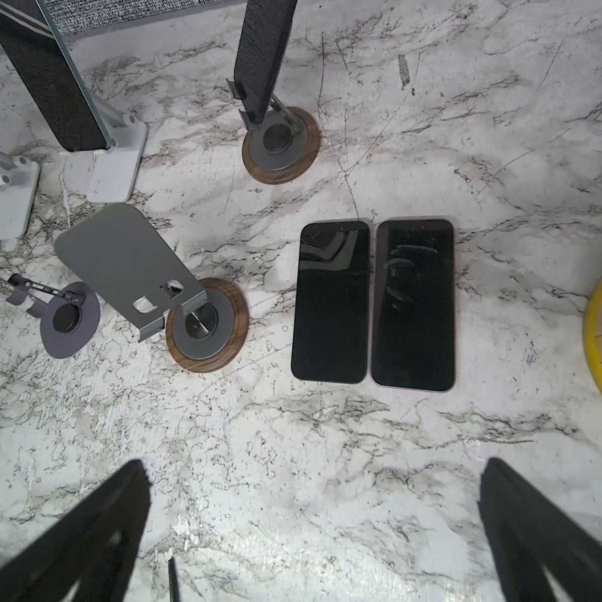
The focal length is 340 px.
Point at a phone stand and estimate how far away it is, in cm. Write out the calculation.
Location: (113, 249)
Edges: (76, 225), (237, 352)
Size in pixels = sqrt((237 - 76)**2 + (352 - 225)**2) = 205 px
Actual size ~ 16.9 cm
Depth = focal length * actual size / size in pixels = 340 * 16.9 / 205 = 28.0 cm
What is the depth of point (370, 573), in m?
0.268
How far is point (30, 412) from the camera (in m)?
0.389
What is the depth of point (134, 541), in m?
0.088
